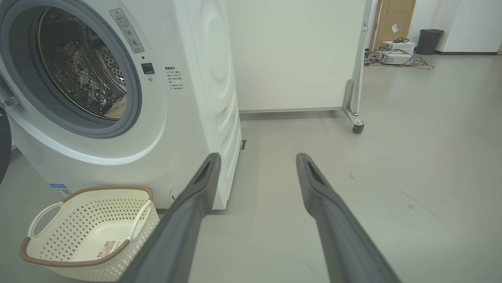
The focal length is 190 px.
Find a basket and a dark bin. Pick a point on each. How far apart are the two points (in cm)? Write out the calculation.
Basket: pixel (86, 246), depth ≈ 57.6 cm
Dark bin: pixel (431, 35), depth ≈ 221.0 cm
Difference in the image plane ≈ 320.1 cm
Depth difference = 221.0 − 57.6 = 163.4 cm
Straight-line distance = √(difference in the image plane² + depth difference²) = √(320.1² + 163.4²) = 359.4 cm
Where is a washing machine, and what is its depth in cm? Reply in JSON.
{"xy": [119, 103], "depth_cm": 61.8}
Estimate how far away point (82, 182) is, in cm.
59.8
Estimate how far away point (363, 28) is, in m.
0.853
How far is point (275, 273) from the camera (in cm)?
49.7
